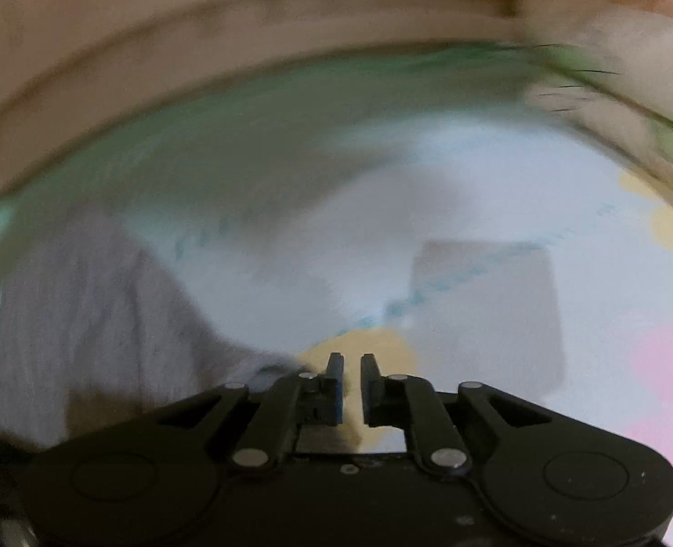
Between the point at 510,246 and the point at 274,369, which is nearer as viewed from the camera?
the point at 274,369

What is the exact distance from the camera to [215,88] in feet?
1.764

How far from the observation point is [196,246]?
0.284 meters

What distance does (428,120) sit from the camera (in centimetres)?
40.4

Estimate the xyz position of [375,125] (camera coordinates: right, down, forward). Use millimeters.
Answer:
(48, -190, 406)

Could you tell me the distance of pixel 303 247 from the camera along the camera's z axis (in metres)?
0.264

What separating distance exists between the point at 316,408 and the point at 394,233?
18.5 centimetres

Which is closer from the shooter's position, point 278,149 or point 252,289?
point 252,289

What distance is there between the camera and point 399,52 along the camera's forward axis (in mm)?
619

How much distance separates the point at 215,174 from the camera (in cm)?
37.1

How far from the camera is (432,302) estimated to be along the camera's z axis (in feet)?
0.697

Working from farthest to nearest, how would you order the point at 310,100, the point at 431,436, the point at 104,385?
1. the point at 310,100
2. the point at 104,385
3. the point at 431,436

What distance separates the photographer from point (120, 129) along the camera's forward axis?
0.523 metres

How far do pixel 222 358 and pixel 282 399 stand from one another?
13.4cm

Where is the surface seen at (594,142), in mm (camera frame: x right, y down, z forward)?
(352, -187, 342)

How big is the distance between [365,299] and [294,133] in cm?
28.8

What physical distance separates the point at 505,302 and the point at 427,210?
4.23 inches

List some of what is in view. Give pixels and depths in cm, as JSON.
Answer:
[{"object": "beige striped wall", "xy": [161, 68], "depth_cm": 46.9}]
